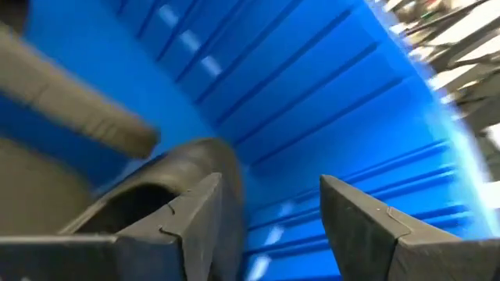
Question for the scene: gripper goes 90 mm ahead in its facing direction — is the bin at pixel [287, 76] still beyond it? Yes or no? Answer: Yes
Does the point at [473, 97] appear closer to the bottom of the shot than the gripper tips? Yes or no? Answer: No.
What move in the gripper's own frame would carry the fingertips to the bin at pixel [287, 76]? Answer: 2.1 cm right, 3.3 cm up, 14.1 cm forward.
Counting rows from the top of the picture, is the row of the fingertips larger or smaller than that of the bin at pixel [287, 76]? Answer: Larger.
